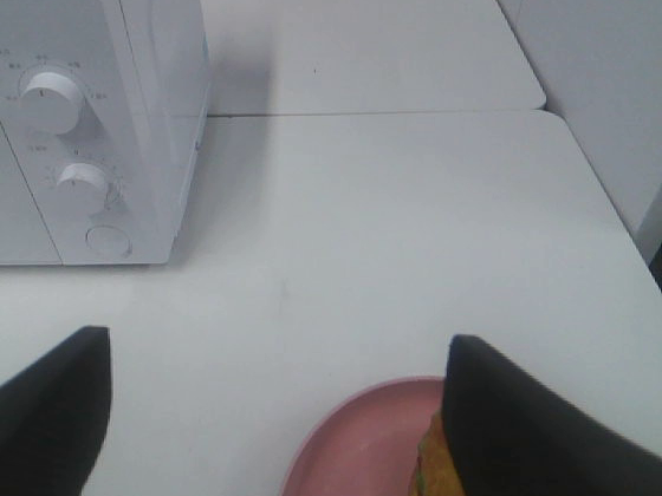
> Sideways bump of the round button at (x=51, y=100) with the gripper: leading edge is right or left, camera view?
left
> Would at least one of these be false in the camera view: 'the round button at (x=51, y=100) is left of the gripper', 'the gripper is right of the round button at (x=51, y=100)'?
no
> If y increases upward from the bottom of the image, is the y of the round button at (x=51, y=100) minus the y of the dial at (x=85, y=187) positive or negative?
positive
